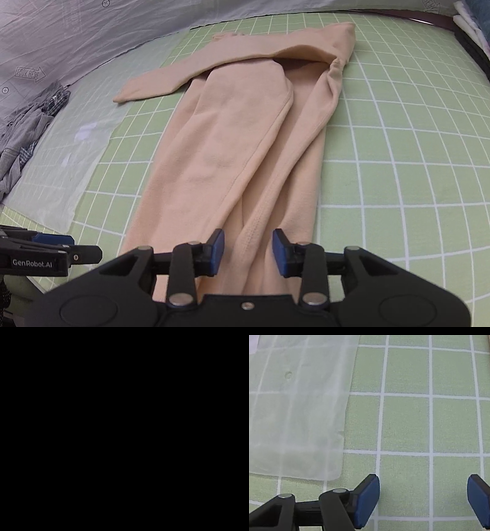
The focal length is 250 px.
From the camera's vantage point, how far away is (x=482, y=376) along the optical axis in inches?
7.53

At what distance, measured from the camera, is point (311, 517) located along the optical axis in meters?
0.097

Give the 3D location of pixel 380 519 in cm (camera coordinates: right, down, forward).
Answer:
(0.6, 6.0, 16.9)

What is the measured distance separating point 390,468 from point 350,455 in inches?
1.23

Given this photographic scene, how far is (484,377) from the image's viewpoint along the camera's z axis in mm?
191

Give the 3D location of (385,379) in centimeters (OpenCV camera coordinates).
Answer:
(1.3, -4.3, 20.0)

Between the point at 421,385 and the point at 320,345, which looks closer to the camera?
the point at 421,385

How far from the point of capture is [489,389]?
0.614 feet

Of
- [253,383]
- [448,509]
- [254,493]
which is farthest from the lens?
[253,383]

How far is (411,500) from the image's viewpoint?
17.0 centimetres

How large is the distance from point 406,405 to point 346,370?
0.059m

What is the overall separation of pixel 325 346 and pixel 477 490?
177 mm

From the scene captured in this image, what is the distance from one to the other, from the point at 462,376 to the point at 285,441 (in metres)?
0.154

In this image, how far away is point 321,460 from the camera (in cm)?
18.0

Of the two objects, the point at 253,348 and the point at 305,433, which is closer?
the point at 305,433

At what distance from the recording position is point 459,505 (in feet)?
0.538

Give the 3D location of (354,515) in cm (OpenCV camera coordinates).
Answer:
(-0.7, 3.3, 9.7)

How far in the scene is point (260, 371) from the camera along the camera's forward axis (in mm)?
219

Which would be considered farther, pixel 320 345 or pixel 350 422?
pixel 320 345

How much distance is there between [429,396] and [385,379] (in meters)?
0.039

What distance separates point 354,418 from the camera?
0.633ft

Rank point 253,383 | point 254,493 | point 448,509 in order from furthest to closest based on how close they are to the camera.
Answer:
point 253,383
point 254,493
point 448,509

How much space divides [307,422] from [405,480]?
0.087m
